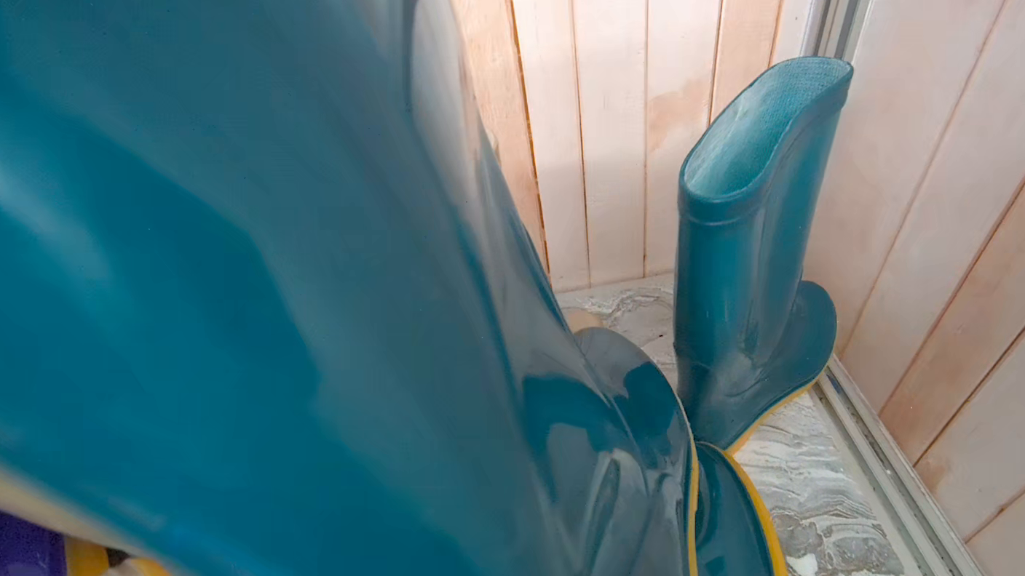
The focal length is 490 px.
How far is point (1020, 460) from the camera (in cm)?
35.0
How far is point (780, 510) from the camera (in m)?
0.41
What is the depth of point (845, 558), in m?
0.38
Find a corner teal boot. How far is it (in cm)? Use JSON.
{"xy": [754, 138], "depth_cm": 25.8}
